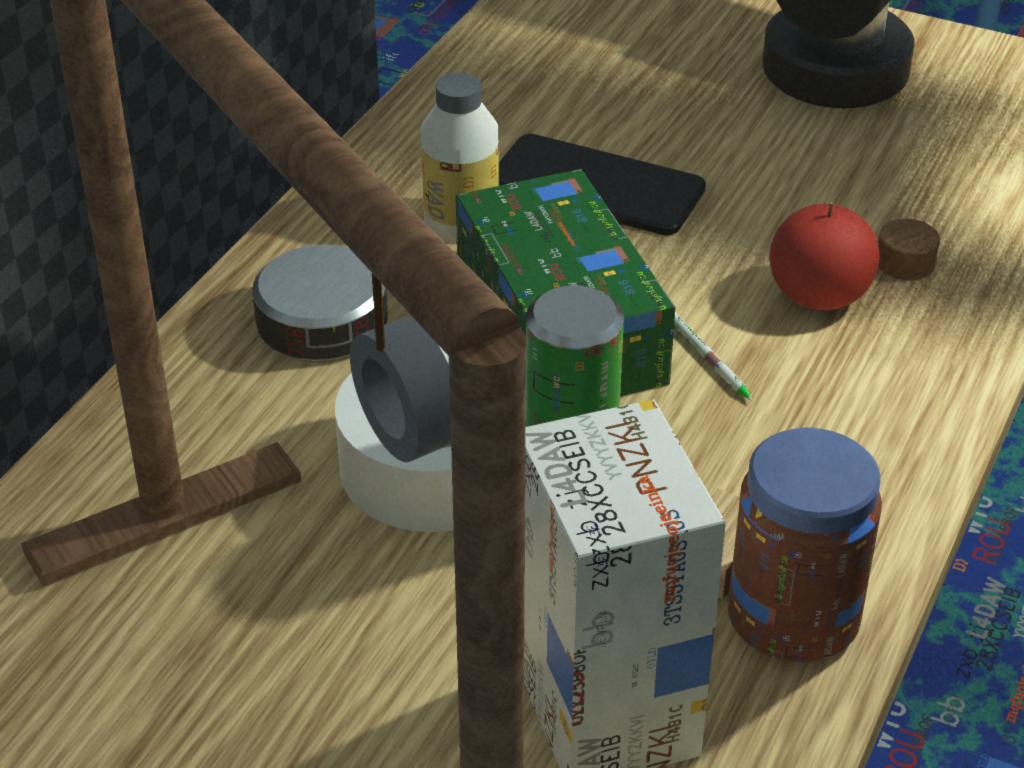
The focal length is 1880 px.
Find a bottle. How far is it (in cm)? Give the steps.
Position in the image: (456, 150)
Edges: (422, 159), (497, 157)
Size in the image = sqrt((497 - 422)**2 + (159 - 157)**2) = 75 px
True size ~ 5.0 cm
Depth = focal length * true size / size in the image = 1880 * 5.0 / 75 = 125.3 cm
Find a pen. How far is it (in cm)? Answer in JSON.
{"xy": [711, 357], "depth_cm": 118.4}
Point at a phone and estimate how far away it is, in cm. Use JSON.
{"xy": [613, 178], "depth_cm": 133.1}
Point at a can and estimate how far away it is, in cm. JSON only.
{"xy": [314, 302], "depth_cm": 118.1}
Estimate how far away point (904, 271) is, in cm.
125.0
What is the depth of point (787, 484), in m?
0.945
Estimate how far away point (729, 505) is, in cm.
106.1
